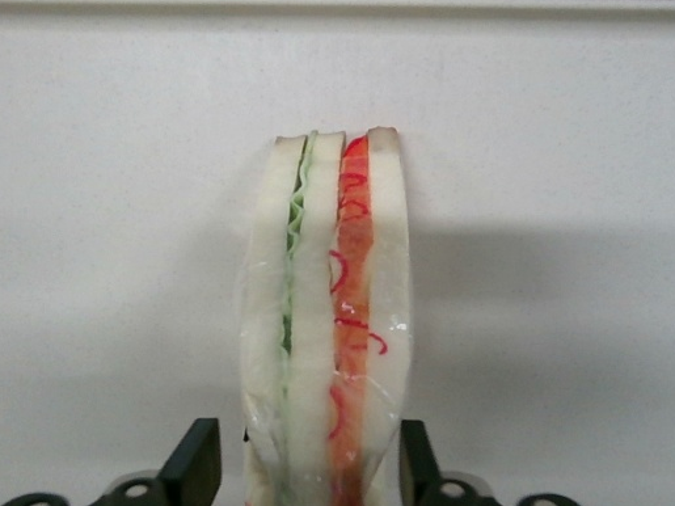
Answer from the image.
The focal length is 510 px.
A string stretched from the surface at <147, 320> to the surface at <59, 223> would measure 5.2 centimeters.
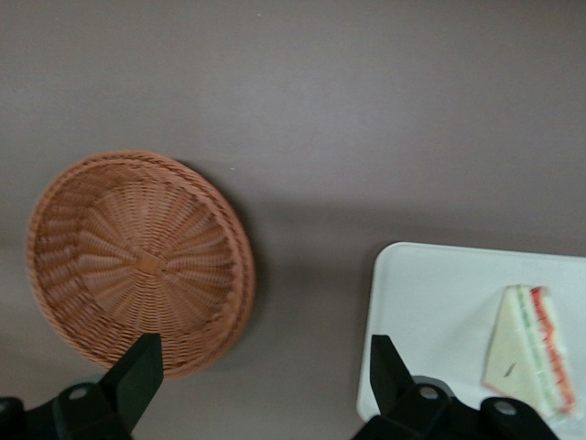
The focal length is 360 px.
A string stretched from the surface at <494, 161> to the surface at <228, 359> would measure 43.4 centimeters.
